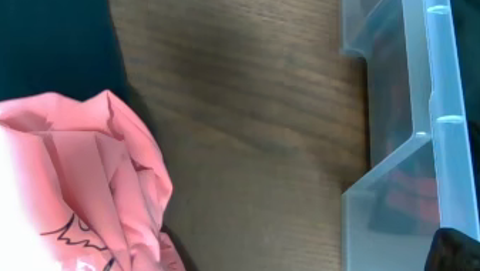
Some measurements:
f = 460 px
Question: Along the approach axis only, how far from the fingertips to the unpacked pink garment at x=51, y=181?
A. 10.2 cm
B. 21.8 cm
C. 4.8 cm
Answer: A. 10.2 cm

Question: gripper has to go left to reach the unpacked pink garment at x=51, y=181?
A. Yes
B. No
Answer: A. Yes

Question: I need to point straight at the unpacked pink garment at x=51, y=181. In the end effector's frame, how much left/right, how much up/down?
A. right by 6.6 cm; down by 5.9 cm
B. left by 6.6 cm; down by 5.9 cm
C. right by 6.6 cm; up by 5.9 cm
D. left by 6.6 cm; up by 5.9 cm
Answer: B. left by 6.6 cm; down by 5.9 cm

